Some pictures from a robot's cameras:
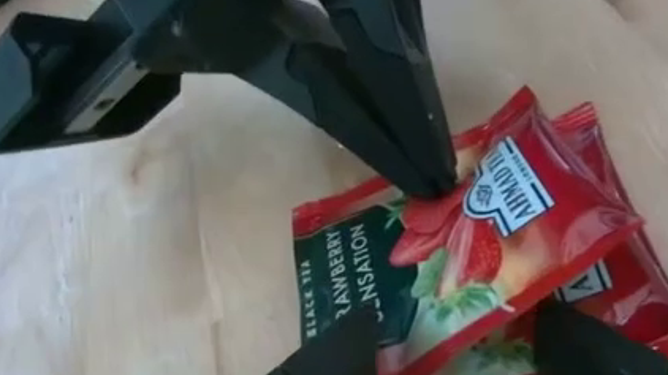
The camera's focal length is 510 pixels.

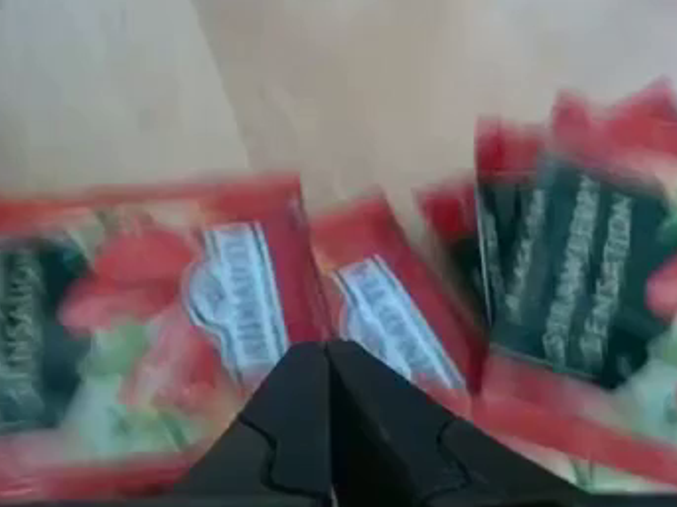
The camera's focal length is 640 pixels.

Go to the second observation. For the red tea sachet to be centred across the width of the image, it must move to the right.
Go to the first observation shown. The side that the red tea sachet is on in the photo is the right.
